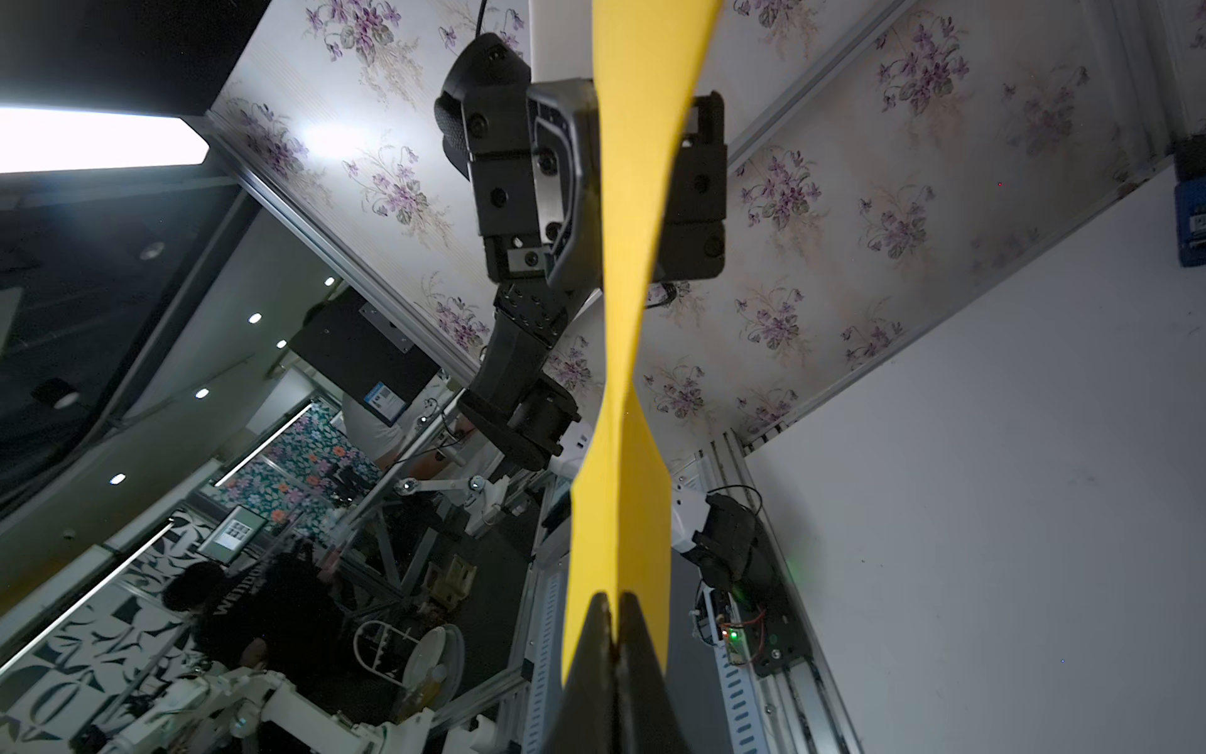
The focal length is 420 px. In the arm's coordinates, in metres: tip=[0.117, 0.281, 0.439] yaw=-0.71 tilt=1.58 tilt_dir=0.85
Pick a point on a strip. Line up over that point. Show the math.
Strip: pixel (626, 262)
Spot straight below the gripper: below the picture
Gap right in the picture ≈ 0.048 m
Gap up in the picture ≈ 0.011 m
Picture right, in the arm's axes = (cos(yaw), sin(yaw)) = (cos(-0.71), sin(-0.71)) = (0.758, -0.652)
Picture up, in the arm's axes = (-sin(yaw), cos(yaw)) = (0.652, 0.758)
Move = gap right × picture right + gap up × picture up = 0.048 × (0.758, -0.652) + 0.011 × (0.652, 0.758) = (0.044, -0.023) m
Target = tip + move = (0.117, 0.281) + (0.044, -0.023) = (0.161, 0.258) m
Length of the move = √(0.044² + (-0.023)²) = 0.050 m
Lined up before moving (within 0.02 m)? 0.050 ≥ 0.02, so no
